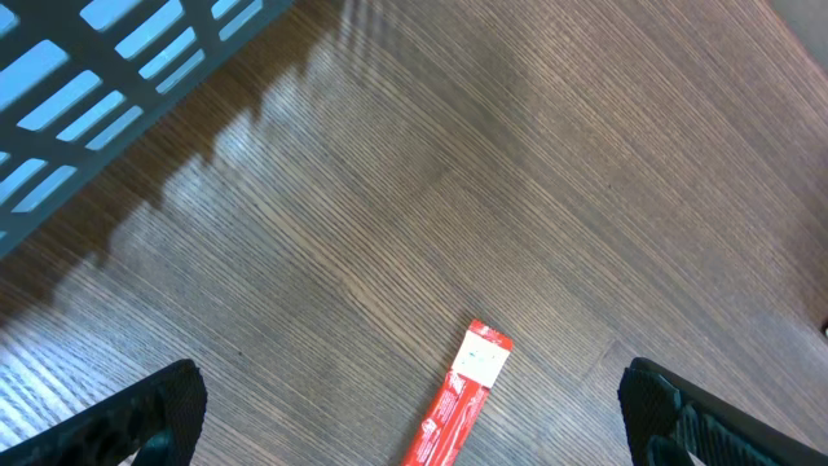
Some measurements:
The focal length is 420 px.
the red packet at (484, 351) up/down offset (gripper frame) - 104 mm down
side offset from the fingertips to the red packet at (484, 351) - 43 mm right
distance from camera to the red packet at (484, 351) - 255 mm
